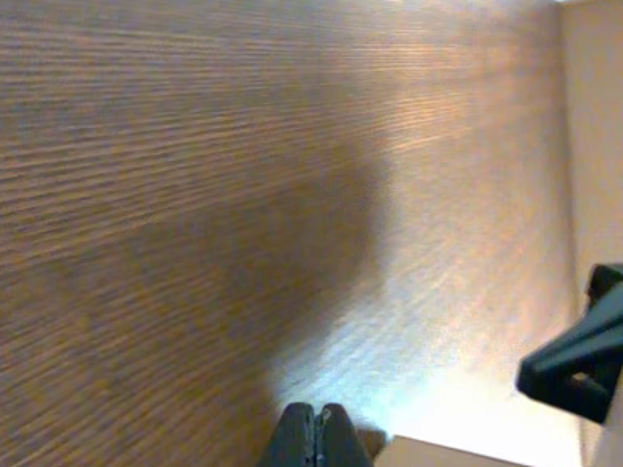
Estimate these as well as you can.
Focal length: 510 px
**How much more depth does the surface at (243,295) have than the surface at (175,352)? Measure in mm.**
26 mm

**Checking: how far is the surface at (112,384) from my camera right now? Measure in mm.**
150 mm

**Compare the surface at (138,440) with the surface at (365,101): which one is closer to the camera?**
The surface at (138,440)

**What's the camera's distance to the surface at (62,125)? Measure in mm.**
141 mm

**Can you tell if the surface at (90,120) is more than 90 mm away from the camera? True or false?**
True

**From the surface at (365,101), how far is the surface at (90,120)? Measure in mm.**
158 mm

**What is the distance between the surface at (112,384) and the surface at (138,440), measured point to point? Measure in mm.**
21 mm

